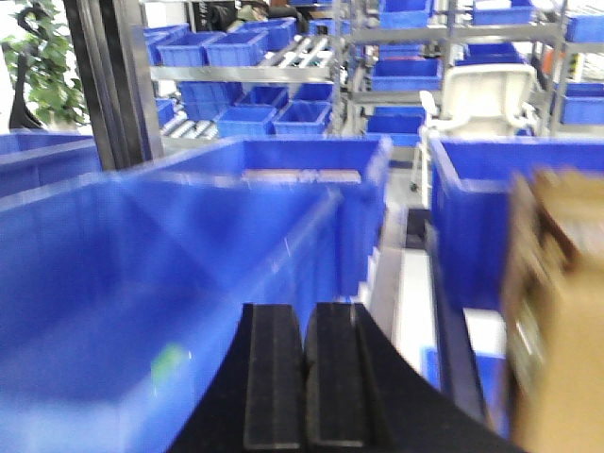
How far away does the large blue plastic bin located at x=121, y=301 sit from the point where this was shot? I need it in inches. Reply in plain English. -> Around 23.2 inches.
